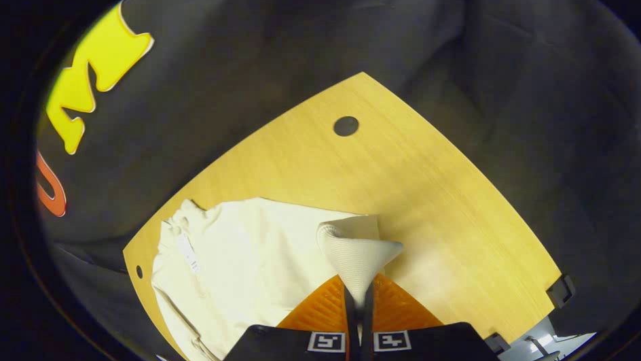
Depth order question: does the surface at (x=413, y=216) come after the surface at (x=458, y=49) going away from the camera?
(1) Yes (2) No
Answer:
2
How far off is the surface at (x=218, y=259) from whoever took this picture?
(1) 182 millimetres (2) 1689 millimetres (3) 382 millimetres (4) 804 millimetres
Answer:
3
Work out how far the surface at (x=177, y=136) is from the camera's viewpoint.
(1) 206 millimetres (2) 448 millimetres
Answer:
2
